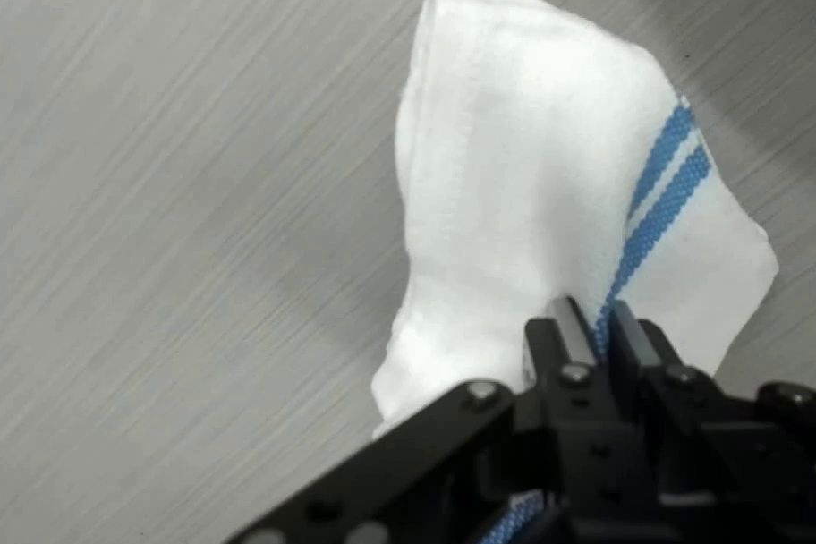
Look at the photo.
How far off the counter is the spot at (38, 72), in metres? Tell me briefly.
It's 0.000 m up.
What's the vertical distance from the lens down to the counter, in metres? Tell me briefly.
The camera is at 0.230 m.
